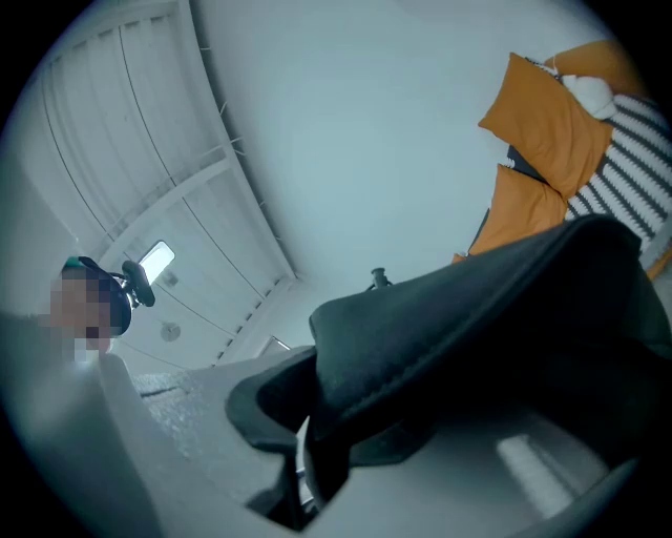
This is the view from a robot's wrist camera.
1. From the camera's viewpoint, is the point at (271, 294) closer in than the point at (344, 203)? Answer yes or no.
no
2. Need to know the nearer one: the point at (332, 271) or the point at (386, 260).
the point at (386, 260)
3. What depth does the camera see the point at (315, 289) at?
The camera is 2.52 m from the point at (315, 289).
4. Estimate the distance from the camera to the point at (317, 290).
Looks like 2.50 m.
5. Say the depth of the point at (268, 184).
The camera is 1.51 m from the point at (268, 184).
